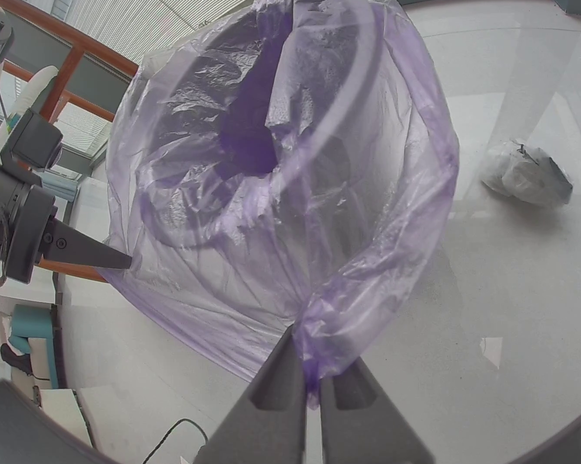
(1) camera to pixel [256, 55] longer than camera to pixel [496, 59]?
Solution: No
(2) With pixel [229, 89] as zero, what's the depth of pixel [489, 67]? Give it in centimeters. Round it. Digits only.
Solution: 5
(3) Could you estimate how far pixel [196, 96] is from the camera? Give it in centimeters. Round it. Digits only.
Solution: 17
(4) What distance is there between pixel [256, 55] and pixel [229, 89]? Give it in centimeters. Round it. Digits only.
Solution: 4
